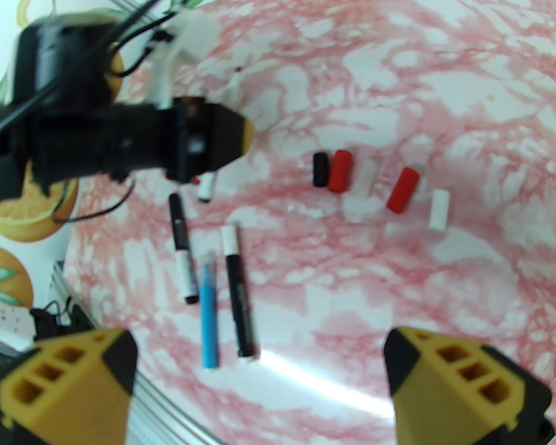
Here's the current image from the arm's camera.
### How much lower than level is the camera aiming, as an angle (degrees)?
59°.

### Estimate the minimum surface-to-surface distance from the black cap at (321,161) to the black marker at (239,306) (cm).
9.2 cm.

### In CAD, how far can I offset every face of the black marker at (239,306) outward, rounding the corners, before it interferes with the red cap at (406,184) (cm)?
14.9 cm.

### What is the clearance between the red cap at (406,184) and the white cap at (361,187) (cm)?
2.4 cm.

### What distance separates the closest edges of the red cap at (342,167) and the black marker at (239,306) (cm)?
10.5 cm.

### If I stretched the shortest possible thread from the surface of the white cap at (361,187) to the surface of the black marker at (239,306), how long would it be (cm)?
12.2 cm.

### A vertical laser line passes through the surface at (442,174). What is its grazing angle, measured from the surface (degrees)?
90°.

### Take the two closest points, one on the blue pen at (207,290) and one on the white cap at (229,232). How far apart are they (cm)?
2.5 cm.

